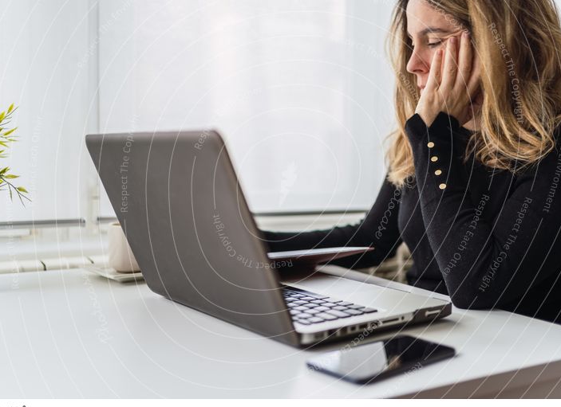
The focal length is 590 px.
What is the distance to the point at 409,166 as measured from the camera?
109 centimetres

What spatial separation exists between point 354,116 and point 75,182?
0.72 m

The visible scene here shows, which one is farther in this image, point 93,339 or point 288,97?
point 288,97

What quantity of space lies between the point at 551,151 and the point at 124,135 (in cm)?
57

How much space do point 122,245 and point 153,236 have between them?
0.24 meters

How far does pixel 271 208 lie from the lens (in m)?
1.39

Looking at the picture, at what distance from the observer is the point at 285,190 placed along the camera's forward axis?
1.41 meters

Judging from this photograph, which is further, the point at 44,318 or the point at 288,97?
the point at 288,97

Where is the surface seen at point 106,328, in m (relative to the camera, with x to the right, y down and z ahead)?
(-0.19, 0.14, 0.66)

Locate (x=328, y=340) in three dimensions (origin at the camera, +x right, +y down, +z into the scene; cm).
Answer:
(5, 13, 57)

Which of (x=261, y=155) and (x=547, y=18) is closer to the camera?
(x=547, y=18)

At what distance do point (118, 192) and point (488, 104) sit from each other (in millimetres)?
566

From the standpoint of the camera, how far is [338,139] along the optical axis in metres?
1.52

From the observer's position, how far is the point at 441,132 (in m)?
0.88

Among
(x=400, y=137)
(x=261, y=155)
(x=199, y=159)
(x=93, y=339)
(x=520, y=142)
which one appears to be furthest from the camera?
(x=261, y=155)

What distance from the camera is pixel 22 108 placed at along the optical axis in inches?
43.8

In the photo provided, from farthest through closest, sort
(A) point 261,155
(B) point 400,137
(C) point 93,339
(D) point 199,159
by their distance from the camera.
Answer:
(A) point 261,155, (B) point 400,137, (C) point 93,339, (D) point 199,159

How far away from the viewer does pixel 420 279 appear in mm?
1033

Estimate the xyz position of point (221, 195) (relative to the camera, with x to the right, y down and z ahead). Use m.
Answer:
(-0.05, -0.01, 0.50)

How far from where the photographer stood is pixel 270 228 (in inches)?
54.2

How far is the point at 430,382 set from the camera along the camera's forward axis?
0.48 m

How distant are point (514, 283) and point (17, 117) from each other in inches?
35.8

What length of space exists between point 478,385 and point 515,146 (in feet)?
1.56
